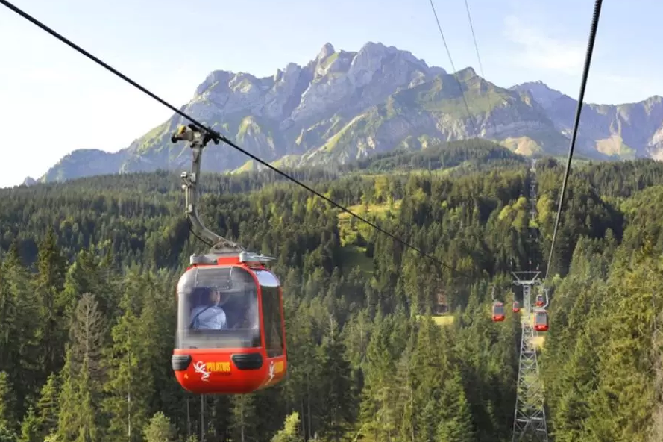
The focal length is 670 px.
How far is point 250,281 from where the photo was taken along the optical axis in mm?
14602

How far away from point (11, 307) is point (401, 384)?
3557 cm

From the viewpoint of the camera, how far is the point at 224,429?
57.1m

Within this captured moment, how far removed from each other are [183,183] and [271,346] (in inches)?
162

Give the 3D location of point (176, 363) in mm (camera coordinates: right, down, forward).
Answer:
(-3335, 3073, 14629)

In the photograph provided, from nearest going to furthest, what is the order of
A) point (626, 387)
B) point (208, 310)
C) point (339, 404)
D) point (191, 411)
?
point (208, 310) → point (626, 387) → point (191, 411) → point (339, 404)

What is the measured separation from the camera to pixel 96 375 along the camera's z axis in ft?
167

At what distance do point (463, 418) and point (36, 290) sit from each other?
3952 cm

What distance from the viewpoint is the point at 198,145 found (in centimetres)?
1378

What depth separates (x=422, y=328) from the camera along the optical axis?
75.0 metres

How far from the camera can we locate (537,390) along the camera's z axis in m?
58.4

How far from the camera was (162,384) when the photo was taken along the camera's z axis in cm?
5627

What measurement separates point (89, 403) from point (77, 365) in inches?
215

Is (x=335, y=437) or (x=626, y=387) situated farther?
(x=335, y=437)

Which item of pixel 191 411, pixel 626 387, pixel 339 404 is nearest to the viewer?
pixel 626 387

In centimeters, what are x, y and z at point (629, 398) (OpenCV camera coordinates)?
(1636, 971, 3656)

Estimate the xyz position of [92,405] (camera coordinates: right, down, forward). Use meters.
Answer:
(-16.36, 12.57, 46.70)

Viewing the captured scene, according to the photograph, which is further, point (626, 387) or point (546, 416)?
point (546, 416)

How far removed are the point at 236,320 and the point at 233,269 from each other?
1.11 metres

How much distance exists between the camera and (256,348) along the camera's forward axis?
14416 mm

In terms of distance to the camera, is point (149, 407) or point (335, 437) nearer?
point (149, 407)

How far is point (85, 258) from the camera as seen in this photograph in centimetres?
6209

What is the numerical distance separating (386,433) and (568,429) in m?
18.2
